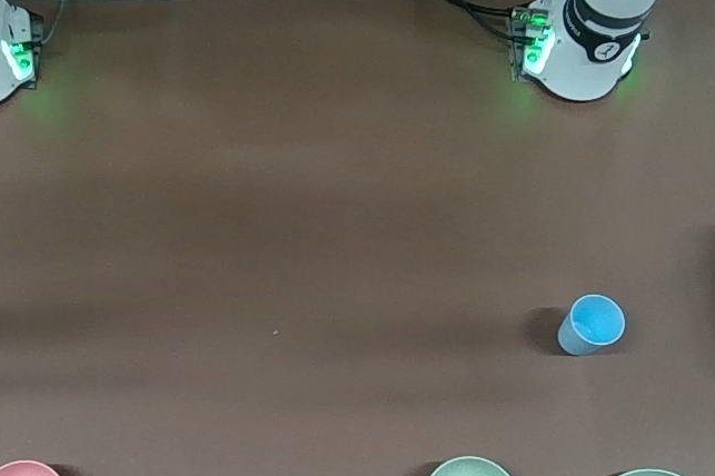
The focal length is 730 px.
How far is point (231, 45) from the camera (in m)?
1.302
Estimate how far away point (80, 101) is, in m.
1.283
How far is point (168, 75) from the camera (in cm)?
128.5
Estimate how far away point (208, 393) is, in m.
1.095
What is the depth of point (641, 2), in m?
1.062
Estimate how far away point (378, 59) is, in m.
1.289
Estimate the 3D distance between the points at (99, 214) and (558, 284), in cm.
75.2
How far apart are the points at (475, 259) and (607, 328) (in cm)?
22.3
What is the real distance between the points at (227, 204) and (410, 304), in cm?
34.4
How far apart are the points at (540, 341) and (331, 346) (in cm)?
31.9
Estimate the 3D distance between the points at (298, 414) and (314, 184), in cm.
39.4
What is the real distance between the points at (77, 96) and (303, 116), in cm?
40.4
